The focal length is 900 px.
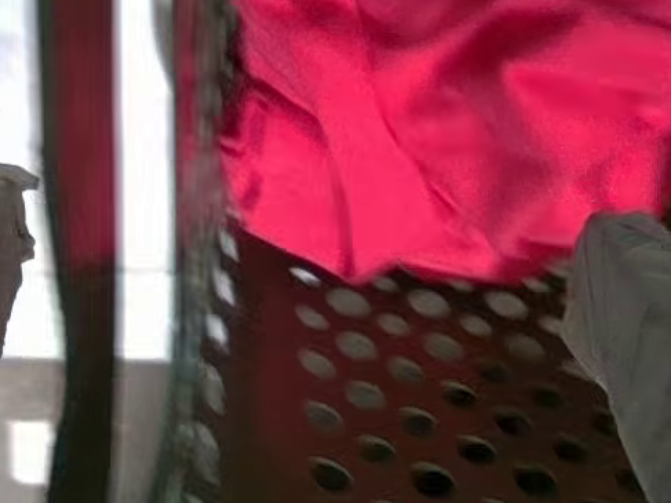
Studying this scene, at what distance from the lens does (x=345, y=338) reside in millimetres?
377

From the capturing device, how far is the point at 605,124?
0.257 m

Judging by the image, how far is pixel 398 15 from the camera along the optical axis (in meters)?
0.261

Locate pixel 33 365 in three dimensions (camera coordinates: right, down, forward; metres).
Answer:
(-0.181, 0.068, 0.515)

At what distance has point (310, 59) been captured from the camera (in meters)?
0.277

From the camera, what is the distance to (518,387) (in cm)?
37.4

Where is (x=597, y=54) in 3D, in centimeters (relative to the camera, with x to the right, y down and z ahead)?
(6.5, -5.0, 23.9)

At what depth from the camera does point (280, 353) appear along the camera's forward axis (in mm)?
355

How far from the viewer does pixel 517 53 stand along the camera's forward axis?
243 millimetres

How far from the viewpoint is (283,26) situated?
10.71 inches

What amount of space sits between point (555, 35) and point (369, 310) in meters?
0.180

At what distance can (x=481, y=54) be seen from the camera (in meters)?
0.251

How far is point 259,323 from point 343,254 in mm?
47

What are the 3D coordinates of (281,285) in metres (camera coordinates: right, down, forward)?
(-0.024, 0.015, 0.379)

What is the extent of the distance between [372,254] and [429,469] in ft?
0.267

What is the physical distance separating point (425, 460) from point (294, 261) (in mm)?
105
